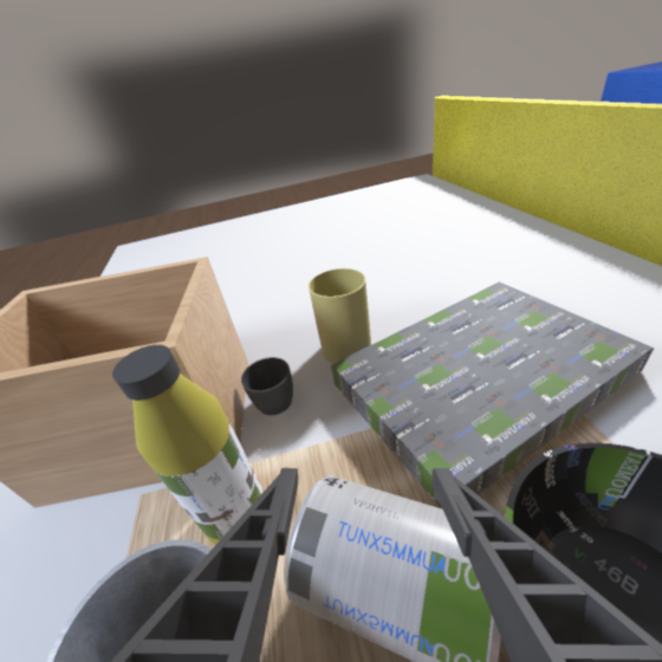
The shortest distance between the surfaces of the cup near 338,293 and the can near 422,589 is 16cm.
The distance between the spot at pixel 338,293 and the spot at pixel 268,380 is 13cm.
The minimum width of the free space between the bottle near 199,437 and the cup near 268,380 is 7cm.
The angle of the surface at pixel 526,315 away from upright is 90°.
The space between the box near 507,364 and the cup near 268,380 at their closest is 4cm.
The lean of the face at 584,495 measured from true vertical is 37°.
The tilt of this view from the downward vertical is 54°.
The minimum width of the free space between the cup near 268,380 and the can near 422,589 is 11cm.
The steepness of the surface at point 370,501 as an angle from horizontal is 28°.
